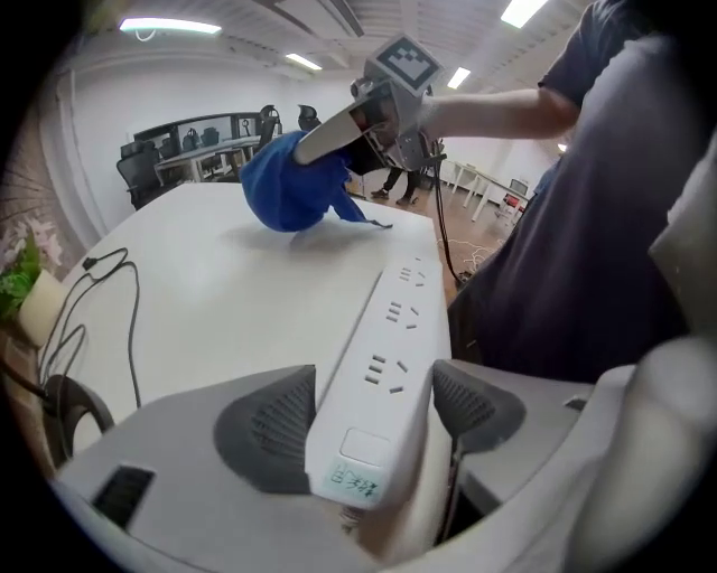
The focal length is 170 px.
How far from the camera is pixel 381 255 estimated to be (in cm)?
22.0

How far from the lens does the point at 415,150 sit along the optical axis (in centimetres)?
16.5

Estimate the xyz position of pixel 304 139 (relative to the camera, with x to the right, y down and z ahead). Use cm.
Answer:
(-6.7, -13.8, 13.1)

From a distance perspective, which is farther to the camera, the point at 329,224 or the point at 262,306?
the point at 329,224

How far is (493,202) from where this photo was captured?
3860 millimetres

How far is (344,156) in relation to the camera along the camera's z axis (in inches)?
6.49

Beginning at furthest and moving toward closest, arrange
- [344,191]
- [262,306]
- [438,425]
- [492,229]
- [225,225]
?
[492,229] → [225,225] → [344,191] → [262,306] → [438,425]

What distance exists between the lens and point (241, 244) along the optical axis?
0.626ft

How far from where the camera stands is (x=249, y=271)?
0.164 m

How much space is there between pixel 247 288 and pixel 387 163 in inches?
8.65

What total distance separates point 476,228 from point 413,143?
9.255 ft

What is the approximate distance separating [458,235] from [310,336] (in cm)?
234.4

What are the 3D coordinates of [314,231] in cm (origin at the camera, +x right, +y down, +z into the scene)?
(-8.6, -7.1, 23.7)

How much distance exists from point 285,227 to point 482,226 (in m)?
3.183

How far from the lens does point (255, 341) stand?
4.59 inches

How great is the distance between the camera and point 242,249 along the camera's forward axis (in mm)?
186

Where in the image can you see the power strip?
(392, 323)

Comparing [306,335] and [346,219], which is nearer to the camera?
[306,335]
